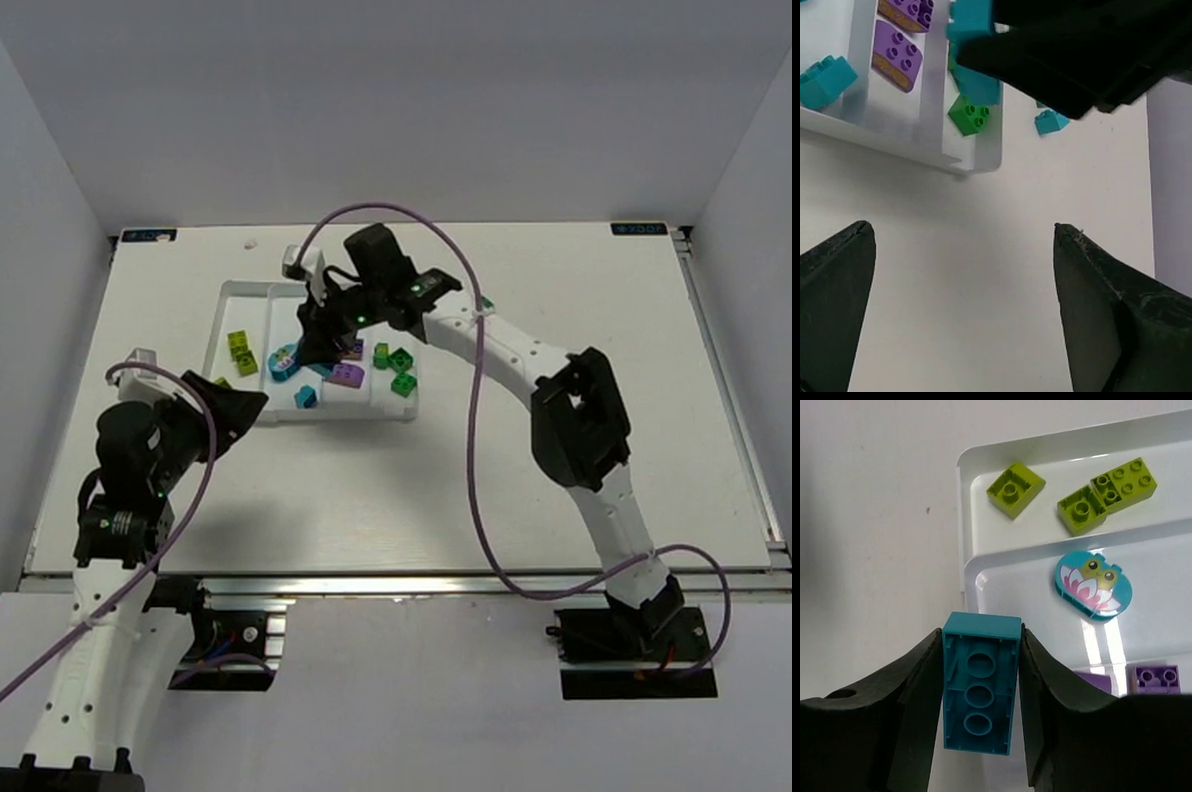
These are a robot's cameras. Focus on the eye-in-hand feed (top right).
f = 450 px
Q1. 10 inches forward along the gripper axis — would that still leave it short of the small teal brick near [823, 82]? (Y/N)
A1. N

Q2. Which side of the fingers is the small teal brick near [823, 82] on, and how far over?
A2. Should be 10 centimetres left.

